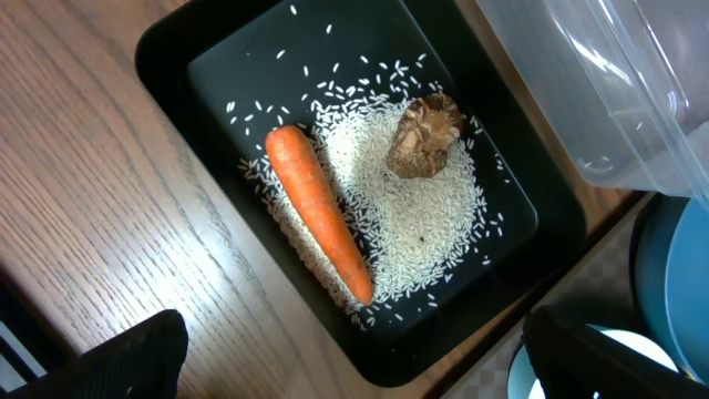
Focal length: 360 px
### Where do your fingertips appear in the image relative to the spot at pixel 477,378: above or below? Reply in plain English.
The fingertips appear above the spot at pixel 477,378 in the image.

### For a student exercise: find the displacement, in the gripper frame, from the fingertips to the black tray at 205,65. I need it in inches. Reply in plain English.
4 inches left, 2 inches up and 7 inches forward in the hand's frame.

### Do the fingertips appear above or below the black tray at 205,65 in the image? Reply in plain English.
In the image, the fingertips are below the black tray at 205,65.

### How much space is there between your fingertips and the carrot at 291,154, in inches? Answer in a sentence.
The carrot at 291,154 is 6 inches away.

